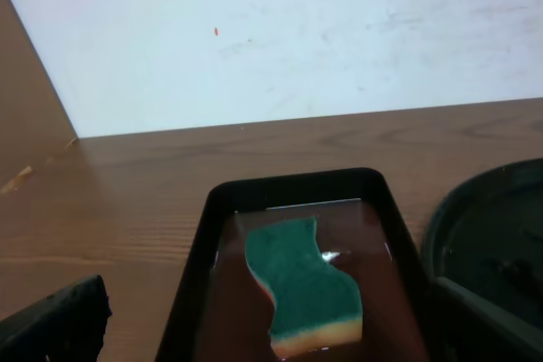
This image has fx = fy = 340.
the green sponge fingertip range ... 171 millimetres
